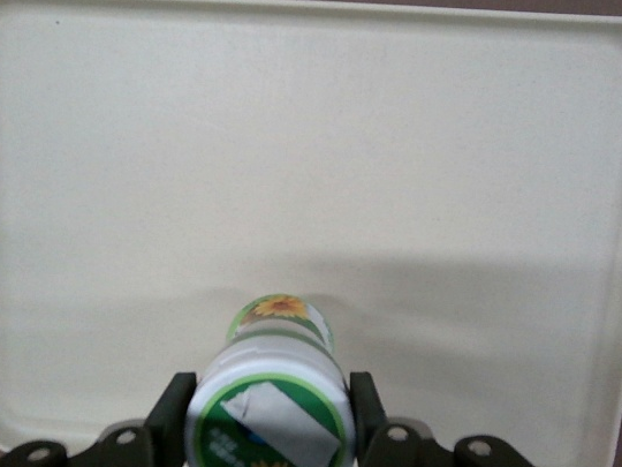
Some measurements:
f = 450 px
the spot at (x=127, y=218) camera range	25 centimeters
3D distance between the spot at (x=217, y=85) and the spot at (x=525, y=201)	18 centimeters
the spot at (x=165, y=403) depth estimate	12 centimeters
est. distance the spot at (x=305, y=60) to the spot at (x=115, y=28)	11 centimeters
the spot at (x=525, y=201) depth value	25 centimeters
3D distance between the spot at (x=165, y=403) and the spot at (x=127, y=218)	16 centimeters
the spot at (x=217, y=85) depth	24 centimeters
